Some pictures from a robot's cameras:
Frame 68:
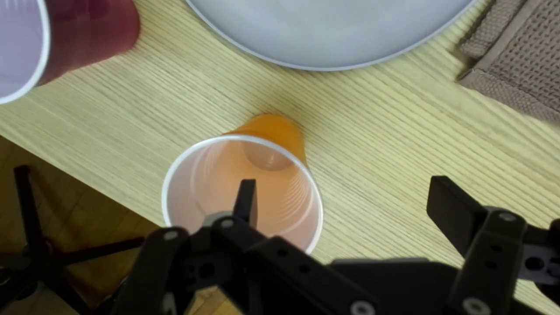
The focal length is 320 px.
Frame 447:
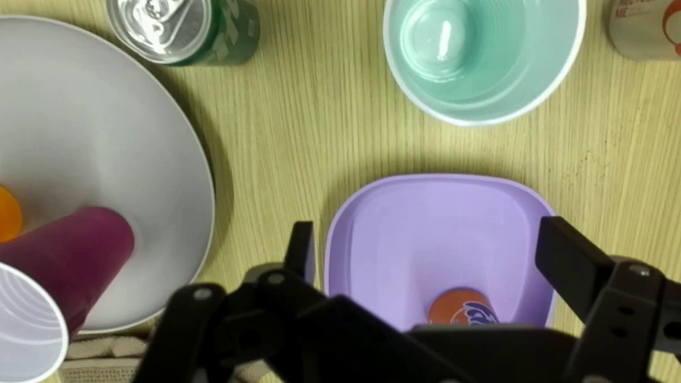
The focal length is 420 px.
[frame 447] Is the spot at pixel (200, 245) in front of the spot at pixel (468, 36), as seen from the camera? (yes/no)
No

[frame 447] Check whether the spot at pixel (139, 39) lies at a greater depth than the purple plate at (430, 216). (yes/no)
No

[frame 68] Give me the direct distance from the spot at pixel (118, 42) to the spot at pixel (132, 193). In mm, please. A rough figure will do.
154 mm

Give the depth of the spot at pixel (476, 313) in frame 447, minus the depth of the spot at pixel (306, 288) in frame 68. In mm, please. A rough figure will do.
252 mm

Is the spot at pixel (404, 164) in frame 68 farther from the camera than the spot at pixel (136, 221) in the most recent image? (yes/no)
No

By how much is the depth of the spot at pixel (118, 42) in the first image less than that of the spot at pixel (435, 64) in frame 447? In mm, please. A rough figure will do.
74 mm

